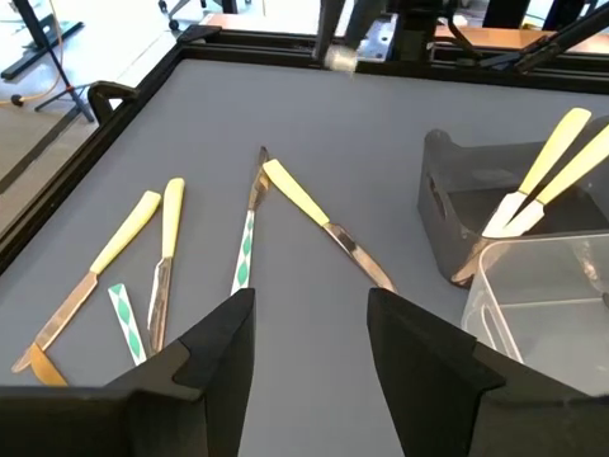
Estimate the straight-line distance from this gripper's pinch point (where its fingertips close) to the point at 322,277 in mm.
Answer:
283

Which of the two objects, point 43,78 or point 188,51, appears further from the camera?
point 43,78

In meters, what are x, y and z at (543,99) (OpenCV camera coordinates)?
(0.323, -0.175, 0.582)

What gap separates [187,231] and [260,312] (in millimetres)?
130

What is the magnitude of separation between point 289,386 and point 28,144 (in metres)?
2.320

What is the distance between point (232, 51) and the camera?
2.199 feet

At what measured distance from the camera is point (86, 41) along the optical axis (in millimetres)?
2706

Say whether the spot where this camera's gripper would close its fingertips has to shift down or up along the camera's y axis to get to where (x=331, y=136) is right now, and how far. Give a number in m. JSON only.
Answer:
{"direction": "up", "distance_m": 0.139}

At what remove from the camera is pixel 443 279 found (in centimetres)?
39.0

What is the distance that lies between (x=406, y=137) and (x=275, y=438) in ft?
1.274

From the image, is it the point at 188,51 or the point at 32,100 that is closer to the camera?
the point at 188,51

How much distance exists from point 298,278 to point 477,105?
14.65 inches

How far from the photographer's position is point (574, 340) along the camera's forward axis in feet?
1.146

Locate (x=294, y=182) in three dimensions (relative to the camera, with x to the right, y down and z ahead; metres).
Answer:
(-0.012, -0.052, 0.465)

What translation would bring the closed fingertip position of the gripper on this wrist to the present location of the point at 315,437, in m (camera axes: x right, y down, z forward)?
(0.006, 0.132, 0.188)

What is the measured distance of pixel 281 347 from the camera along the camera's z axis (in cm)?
34.4

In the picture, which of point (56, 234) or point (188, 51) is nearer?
point (56, 234)

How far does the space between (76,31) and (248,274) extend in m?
3.250

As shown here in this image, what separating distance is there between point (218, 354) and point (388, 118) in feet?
1.763

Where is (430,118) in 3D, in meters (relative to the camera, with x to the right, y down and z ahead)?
(0.166, -0.146, 0.560)

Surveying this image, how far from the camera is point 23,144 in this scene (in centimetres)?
204.8

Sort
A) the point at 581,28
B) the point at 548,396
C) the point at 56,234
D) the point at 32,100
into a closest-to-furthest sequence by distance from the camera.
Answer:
the point at 548,396, the point at 56,234, the point at 581,28, the point at 32,100

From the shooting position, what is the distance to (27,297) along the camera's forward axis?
0.375 m

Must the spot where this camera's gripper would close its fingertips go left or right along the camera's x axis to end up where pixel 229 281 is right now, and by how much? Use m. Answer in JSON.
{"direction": "left", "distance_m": 0.074}

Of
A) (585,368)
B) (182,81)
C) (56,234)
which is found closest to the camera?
(585,368)

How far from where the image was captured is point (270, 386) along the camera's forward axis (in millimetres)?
322

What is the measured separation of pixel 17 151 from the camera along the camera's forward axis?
2.008 m
